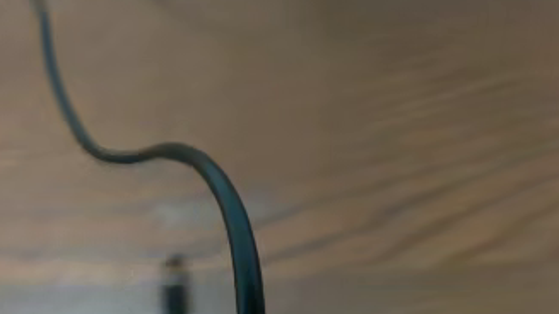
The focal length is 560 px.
What's the camera depth reading for the point at (x=414, y=142)? No need to be exact. Answer in a sentence.
The point at (x=414, y=142) has a depth from the camera of 36 centimeters.
What's the camera depth reading for the point at (x=144, y=36)? No need to be exact. Answer in a sentence.
The point at (x=144, y=36) has a depth from the camera of 35 centimeters.
What's the camera depth reading for the point at (x=14, y=176)? No need to be exact. Answer in a sentence.
The point at (x=14, y=176) has a depth from the camera of 33 centimeters.
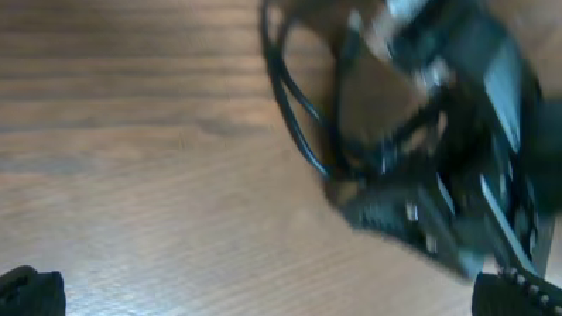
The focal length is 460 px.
What's the camera depth reading for the point at (x=294, y=90)? No need to be exact. Answer in a sentence.
The point at (x=294, y=90) has a depth from the camera of 28 centimeters.
What's the camera depth reading for the point at (x=89, y=298)? No need to be exact. Answer in a sentence.
The point at (x=89, y=298) has a depth from the camera of 21 centimeters.
What's the camera depth reading for the point at (x=17, y=153)? No need to be exact. Answer in a sentence.
The point at (x=17, y=153) has a depth from the camera of 20 centimeters.
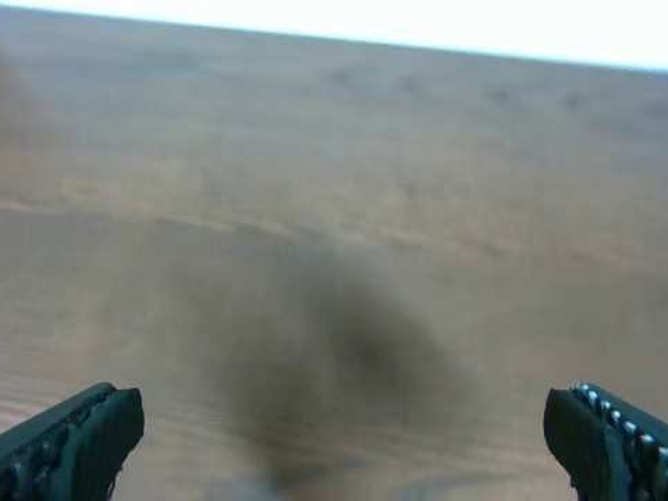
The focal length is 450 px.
What's the camera depth reading for the point at (x=376, y=252)? No need to be exact. Answer in a sentence.
The point at (x=376, y=252) has a depth from the camera of 40 centimeters.
What's the camera depth reading for the point at (x=466, y=85)? No need to be exact. Answer in a sentence.
The point at (x=466, y=85) has a depth from the camera of 55 centimeters.
What's the camera depth reading for the point at (x=170, y=320)? No need to be exact. Answer in a sentence.
The point at (x=170, y=320) has a depth from the camera of 35 centimeters.
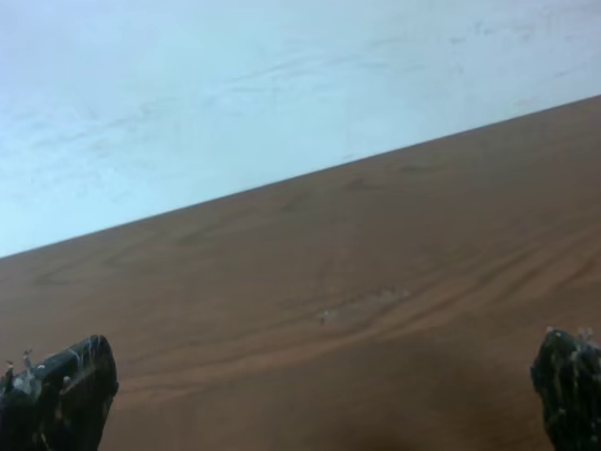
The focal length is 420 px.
What's the camera depth reading for the point at (x=275, y=200)? No need to be exact. Answer in a sentence.
The point at (x=275, y=200) has a depth from the camera of 58 centimeters.
What's the camera depth reading for the point at (x=214, y=114)? No need to be exact. Answer in a sentence.
The point at (x=214, y=114) has a depth from the camera of 57 centimeters.
What's the camera depth reading for the point at (x=52, y=197)? No need to be exact. Answer in a sentence.
The point at (x=52, y=197) has a depth from the camera of 60 centimeters.
